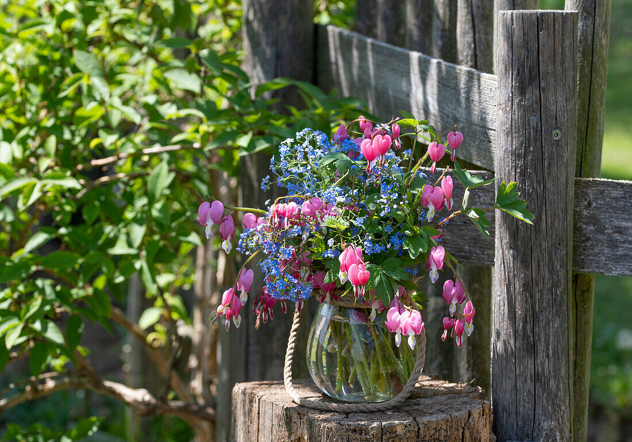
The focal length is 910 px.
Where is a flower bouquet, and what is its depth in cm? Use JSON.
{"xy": [357, 247], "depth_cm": 82.9}
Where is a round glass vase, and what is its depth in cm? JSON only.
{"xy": [356, 356], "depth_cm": 90.7}
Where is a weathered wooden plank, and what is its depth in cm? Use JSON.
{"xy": [411, 87], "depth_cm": 109.4}
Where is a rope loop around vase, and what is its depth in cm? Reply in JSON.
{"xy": [349, 406], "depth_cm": 90.7}
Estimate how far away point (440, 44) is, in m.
1.138
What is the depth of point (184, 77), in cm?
116.9
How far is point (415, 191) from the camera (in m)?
0.874
